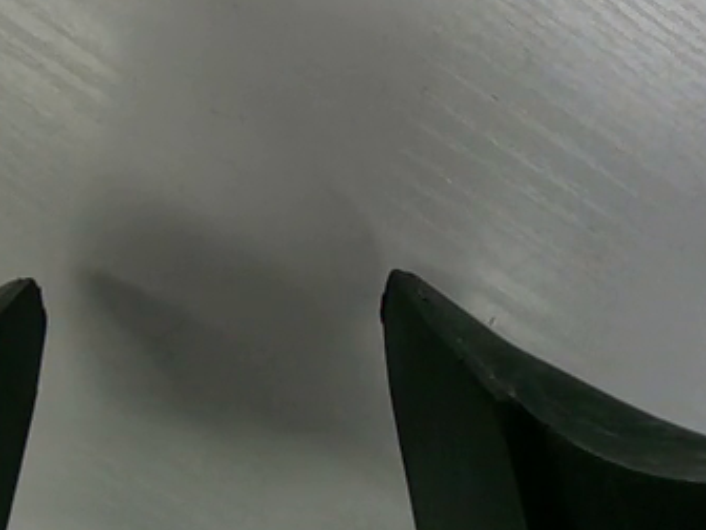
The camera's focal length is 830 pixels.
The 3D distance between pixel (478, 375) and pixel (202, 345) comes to 3.1 inches.
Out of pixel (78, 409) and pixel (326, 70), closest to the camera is pixel (326, 70).
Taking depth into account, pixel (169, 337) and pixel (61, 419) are 1.2 inches apart.
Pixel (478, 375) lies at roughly 4.0 inches from the camera.
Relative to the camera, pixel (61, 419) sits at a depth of 6.8 inches.
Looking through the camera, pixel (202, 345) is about 6.5 inches away.
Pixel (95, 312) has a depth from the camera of 6.4 inches.
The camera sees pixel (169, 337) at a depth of 6.5 inches.
